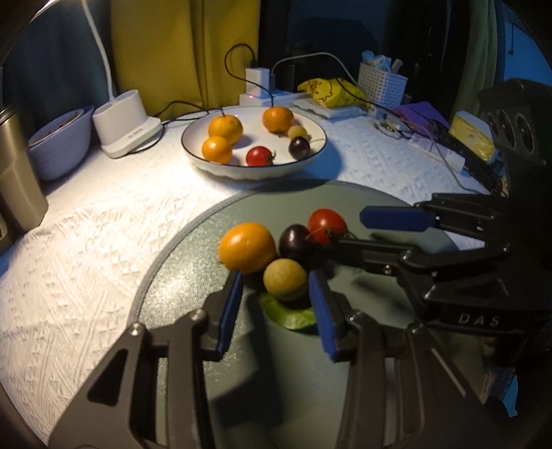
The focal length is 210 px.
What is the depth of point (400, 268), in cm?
9.0
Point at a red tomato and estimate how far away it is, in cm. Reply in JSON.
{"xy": [324, 223], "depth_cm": 14.3}
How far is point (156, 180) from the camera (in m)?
0.205
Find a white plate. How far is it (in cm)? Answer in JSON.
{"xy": [255, 134], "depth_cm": 27.1}
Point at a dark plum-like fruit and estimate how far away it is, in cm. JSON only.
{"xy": [294, 245], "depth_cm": 13.4}
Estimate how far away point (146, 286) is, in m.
0.126
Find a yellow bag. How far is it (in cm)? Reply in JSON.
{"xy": [326, 92], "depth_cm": 32.9}
